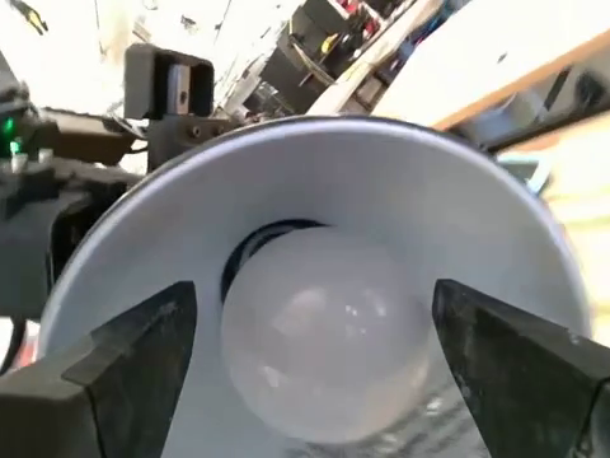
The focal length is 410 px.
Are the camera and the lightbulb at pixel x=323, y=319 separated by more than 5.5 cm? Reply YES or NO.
YES

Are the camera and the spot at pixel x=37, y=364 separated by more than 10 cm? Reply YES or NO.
NO

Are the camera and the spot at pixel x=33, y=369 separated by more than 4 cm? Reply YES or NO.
YES

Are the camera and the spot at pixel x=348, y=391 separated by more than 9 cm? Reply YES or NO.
YES

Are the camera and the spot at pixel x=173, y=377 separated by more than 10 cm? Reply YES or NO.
NO

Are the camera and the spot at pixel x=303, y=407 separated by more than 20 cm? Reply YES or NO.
NO

